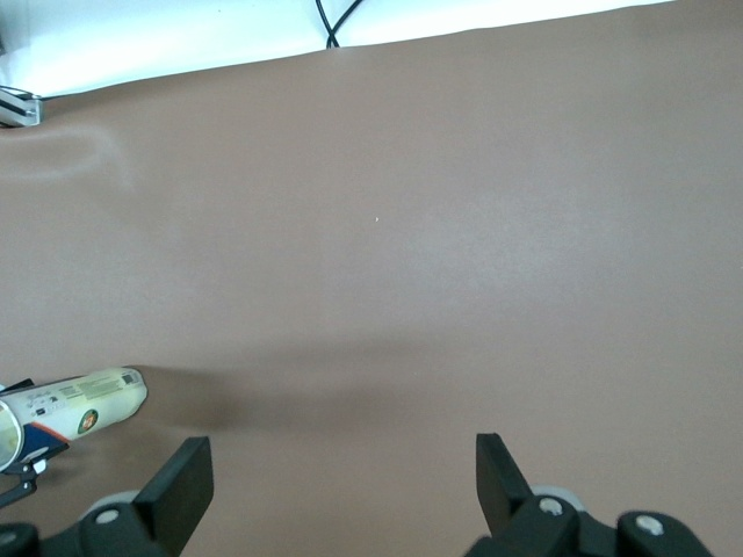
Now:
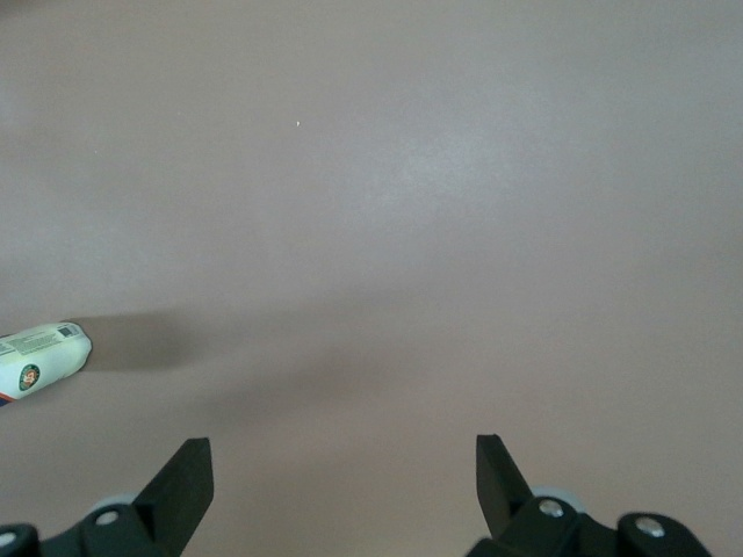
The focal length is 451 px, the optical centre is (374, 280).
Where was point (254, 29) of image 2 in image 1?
[350, 128]
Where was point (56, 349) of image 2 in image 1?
[116, 396]
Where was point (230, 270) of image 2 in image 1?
[288, 345]
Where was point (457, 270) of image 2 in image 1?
[512, 383]
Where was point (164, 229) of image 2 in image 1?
[235, 296]
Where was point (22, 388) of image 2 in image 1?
[80, 431]
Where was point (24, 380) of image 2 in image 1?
[84, 424]
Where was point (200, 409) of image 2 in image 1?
[234, 476]
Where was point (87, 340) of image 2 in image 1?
[144, 389]
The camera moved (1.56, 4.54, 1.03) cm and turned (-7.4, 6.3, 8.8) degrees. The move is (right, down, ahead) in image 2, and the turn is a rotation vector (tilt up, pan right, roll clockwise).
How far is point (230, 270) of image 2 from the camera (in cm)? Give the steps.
Same point in image 1: (288, 345)
Lens distortion: small
With the camera's turn undone = (288, 345) rotated by (7.4, -6.3, -8.8) degrees = (244, 304)
Disparity in y = 304 - 270 = 34 px
Pixels from centre = 304 - 280 = 24 px
Depth = (focal length · move down - pixels from centre · move ahead) / disparity = (451 · 4.54 - 24 · 1.03) / 34 = (2047.54 - 24.72) / 34 = 2022.82 / 34 = 59.5 cm
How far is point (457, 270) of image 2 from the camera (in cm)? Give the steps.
Same point in image 1: (512, 383)
Lens distortion: small
With the camera's turn undone = (512, 383) rotated by (7.4, -6.3, -8.8) degrees = (467, 304)
Disparity in y = 304 - 270 = 34 px
Pixels from centre = 304 - 280 = 24 px
Depth = (focal length · move down - pixels from centre · move ahead) / disparity = (451 · 4.54 - 24 · 1.03) / 34 = (2047.54 - 24.72) / 34 = 2022.82 / 34 = 59.5 cm
